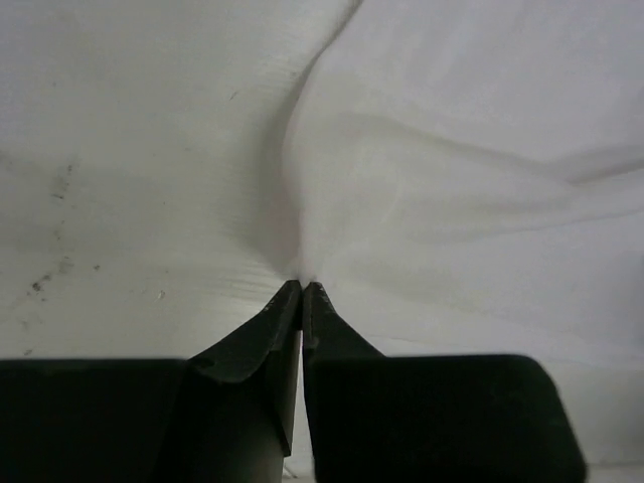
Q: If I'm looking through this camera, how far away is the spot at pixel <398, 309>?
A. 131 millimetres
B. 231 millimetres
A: B
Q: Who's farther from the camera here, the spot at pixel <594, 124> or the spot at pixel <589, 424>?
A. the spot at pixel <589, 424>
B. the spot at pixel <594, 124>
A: A
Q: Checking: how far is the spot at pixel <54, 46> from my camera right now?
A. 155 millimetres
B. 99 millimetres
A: A
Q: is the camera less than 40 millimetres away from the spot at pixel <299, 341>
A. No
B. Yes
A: A
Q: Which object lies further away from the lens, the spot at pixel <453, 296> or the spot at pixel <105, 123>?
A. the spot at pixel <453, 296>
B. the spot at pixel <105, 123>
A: A
